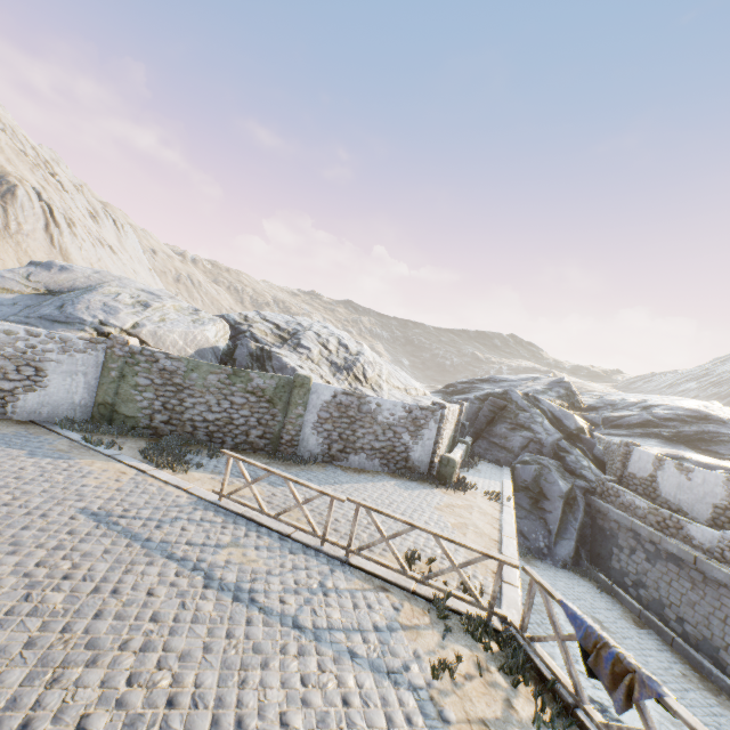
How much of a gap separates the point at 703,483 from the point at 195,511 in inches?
738

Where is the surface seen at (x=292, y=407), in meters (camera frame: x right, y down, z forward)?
(-2.72, 1.61, 13.71)

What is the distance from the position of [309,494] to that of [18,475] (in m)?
6.78

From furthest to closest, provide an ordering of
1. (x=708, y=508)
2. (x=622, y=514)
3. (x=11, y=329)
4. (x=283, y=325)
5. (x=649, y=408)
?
(x=649, y=408) > (x=283, y=325) > (x=622, y=514) > (x=708, y=508) > (x=11, y=329)

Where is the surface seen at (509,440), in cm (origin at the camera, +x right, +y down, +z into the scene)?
(872, 458, 2205)

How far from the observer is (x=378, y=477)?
1395 centimetres

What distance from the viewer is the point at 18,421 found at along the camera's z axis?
11430mm

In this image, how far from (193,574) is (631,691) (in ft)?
21.0

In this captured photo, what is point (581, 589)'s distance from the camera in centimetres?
1571

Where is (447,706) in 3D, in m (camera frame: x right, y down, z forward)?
(1.07, 4.44, 4.74)

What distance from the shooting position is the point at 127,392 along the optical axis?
1254cm

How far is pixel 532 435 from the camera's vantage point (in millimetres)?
21234

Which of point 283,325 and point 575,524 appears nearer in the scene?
point 575,524

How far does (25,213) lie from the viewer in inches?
1273

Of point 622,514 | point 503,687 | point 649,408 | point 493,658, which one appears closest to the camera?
point 503,687

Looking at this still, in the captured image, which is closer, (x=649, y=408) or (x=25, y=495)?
(x=25, y=495)

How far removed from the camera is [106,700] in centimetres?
389

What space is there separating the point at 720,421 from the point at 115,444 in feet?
119

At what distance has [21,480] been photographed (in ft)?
26.1

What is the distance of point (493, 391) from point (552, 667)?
21.2 m

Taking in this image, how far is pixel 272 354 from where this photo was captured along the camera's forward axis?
54.6ft

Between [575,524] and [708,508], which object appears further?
[575,524]

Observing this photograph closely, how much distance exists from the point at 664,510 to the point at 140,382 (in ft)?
69.2
